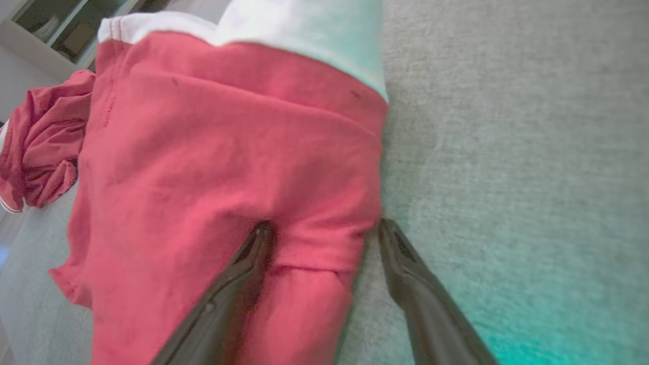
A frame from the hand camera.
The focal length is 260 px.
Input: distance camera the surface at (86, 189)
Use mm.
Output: The camera is 134mm from the surface at (86, 189).
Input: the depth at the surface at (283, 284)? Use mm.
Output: Approximately 90mm.
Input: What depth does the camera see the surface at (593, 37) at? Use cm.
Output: Approximately 9.6cm.
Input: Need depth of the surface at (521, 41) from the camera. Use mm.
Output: Looks like 108mm.
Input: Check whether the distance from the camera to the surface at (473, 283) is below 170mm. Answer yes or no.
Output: Yes
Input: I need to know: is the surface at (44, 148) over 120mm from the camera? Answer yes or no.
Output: Yes
